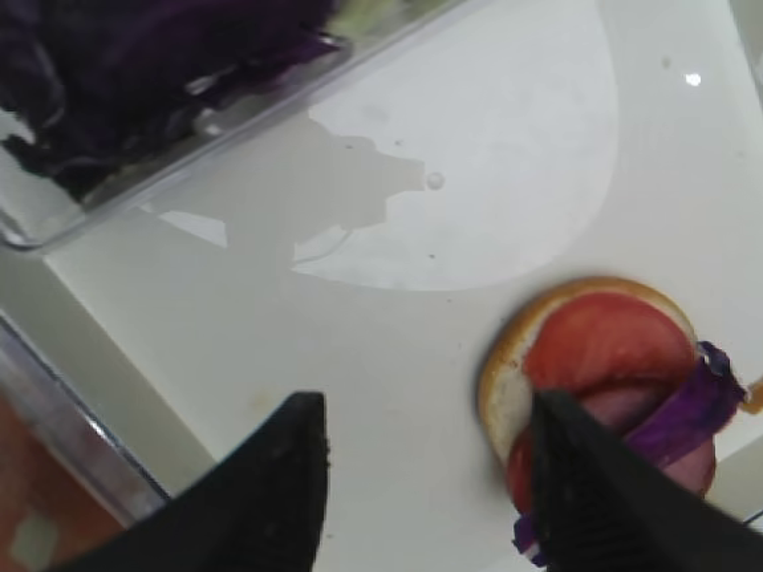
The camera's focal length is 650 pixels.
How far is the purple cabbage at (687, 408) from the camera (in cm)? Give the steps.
True span ≈ 2.1 cm
Edges: (671, 395), (717, 432)
Span in pixels = √((717 − 671)² + (432 − 395)²) = 59 px
Depth = focal length × true span / span in pixels = 650 × 2.1 / 59 = 23.1 cm
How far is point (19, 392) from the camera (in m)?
0.207
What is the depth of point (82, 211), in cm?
19.5
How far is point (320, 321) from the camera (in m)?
0.222
